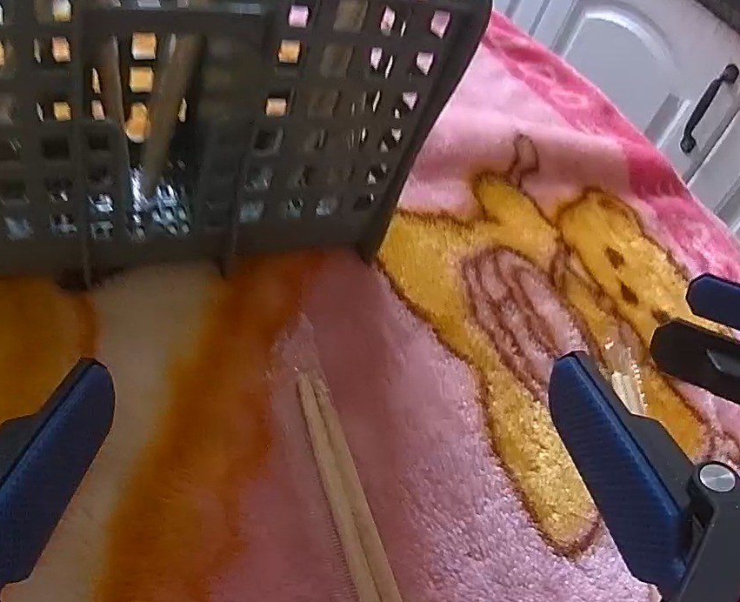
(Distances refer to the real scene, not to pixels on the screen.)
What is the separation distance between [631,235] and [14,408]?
321mm

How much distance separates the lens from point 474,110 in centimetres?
31.6

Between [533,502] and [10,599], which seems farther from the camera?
[533,502]

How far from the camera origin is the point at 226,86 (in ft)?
0.427

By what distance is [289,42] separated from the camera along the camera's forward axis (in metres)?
0.125

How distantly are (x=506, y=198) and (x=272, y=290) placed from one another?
146 millimetres

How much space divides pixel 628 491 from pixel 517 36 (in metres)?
0.471

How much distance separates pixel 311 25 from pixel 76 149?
0.231 feet

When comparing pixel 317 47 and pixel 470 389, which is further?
pixel 470 389

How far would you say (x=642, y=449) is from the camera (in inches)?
3.30

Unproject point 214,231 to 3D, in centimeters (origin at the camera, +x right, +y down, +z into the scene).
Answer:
(-5.2, -2.3, 17.4)

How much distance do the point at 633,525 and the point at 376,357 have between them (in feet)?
0.383

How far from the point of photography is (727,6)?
45.4 centimetres

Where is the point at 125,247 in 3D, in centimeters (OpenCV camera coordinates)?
(-8.0, -1.6, 16.3)

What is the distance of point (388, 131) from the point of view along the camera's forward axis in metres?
0.176

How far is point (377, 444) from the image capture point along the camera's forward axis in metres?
0.166

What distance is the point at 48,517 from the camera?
0.249ft

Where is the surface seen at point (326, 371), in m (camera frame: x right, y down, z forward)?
(-0.014, 0.023, 0.176)

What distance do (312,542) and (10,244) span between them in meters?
0.127

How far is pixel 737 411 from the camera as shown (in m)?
0.230

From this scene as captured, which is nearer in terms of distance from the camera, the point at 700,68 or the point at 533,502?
the point at 533,502

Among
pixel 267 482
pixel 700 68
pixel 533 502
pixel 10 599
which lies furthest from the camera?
pixel 700 68

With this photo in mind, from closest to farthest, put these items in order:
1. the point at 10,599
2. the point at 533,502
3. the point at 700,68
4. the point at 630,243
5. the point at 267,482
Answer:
the point at 10,599 < the point at 267,482 < the point at 533,502 < the point at 630,243 < the point at 700,68
